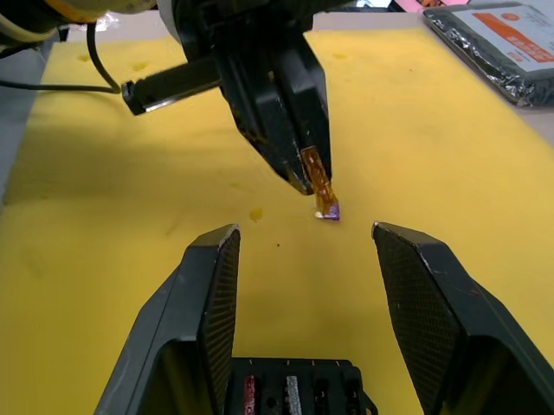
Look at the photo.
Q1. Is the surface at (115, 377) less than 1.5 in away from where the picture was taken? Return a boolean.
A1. False

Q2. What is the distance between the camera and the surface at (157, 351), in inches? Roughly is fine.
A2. Approx. 2 in.

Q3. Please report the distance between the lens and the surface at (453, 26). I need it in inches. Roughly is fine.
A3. Approx. 21 in.

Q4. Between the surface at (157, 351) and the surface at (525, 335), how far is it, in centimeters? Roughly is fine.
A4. Approx. 6 cm.

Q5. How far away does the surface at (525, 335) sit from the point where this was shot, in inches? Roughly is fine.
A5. Approx. 2 in.

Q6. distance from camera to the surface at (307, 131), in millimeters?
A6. Approx. 124 mm.

